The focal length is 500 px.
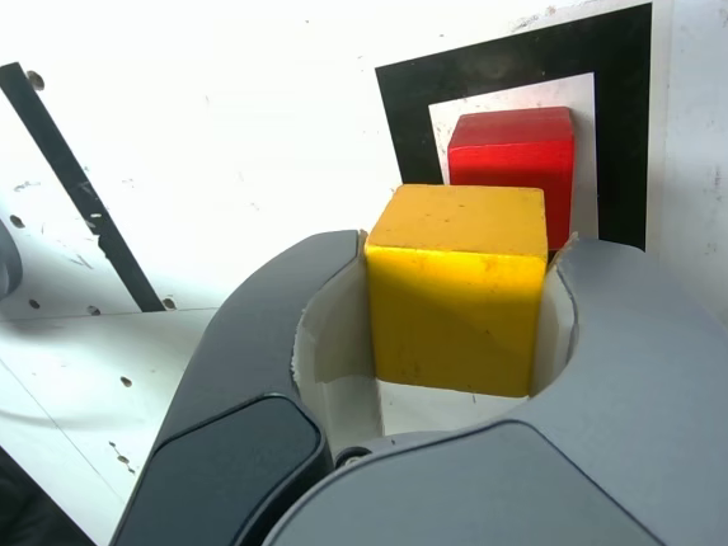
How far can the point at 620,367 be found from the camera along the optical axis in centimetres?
6.8

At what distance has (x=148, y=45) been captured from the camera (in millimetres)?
219

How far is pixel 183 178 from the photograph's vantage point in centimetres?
25.3

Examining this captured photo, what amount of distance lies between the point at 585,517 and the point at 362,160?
188 millimetres

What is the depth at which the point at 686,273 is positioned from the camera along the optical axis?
0.686ft

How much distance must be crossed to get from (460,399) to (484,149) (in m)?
0.164

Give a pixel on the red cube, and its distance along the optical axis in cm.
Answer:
[512,163], 16.1 cm

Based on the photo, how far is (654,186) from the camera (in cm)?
19.4

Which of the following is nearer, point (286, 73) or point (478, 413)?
point (286, 73)

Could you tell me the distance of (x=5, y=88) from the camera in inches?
9.93

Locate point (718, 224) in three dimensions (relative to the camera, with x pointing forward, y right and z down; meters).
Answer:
(0.195, 0.142, -0.020)

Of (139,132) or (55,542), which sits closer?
(139,132)

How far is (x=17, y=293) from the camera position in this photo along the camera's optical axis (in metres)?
0.345

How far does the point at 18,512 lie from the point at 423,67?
75.0 cm

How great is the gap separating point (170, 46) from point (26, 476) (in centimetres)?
66.5

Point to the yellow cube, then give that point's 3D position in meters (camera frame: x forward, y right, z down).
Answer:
(459, 287), at (0.105, 0.020, 0.003)

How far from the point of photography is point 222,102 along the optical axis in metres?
0.224

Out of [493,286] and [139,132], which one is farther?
[139,132]

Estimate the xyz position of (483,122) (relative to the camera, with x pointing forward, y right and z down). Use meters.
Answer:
(0.184, 0.044, -0.056)
